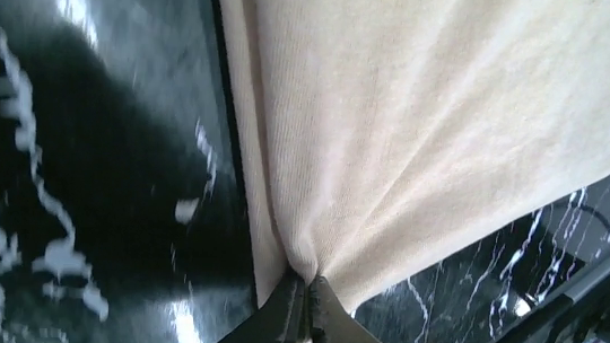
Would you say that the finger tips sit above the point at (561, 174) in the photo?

No.

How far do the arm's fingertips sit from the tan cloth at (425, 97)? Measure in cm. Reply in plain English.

The gap between the jaw tips and the tan cloth is about 7.5 cm.

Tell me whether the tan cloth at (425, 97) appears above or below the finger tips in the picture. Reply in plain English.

In the picture, the tan cloth at (425, 97) is above the finger tips.

